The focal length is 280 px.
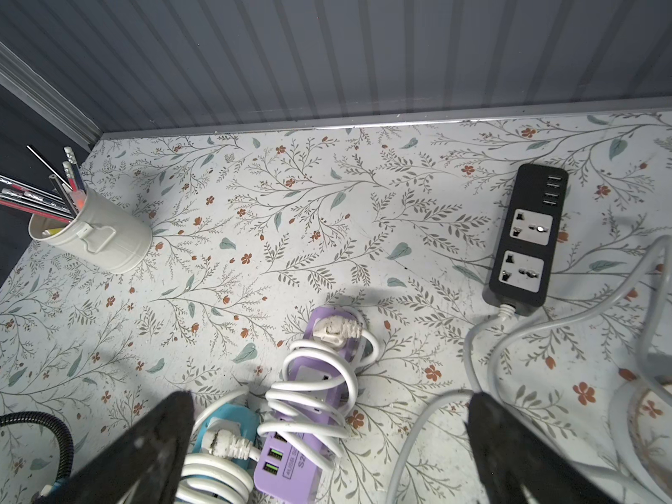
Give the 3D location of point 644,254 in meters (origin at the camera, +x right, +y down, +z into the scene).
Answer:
(0.303, 0.002, 0.281)

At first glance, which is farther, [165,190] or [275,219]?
[165,190]

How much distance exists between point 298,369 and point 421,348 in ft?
0.433

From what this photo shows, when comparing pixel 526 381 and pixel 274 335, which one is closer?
pixel 526 381

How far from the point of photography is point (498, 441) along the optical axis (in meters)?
0.088

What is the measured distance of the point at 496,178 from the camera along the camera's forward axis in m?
0.364

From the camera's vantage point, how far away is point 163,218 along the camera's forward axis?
1.599 ft

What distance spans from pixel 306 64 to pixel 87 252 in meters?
0.412

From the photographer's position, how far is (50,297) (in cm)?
47.8

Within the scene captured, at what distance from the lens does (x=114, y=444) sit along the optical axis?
6.9 centimetres

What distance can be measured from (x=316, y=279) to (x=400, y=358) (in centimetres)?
13.4

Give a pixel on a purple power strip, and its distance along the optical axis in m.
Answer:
[304,415], 0.234 m

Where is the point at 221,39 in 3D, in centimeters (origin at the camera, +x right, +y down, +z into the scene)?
(-17.7, -30.7, 43.0)

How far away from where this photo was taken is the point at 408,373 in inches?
11.79

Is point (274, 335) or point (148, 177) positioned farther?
point (148, 177)

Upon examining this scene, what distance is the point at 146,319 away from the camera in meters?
0.409

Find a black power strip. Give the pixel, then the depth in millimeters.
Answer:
(526, 240), 297 millimeters

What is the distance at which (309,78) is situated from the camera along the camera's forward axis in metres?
0.457

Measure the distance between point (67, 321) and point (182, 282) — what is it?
0.209m
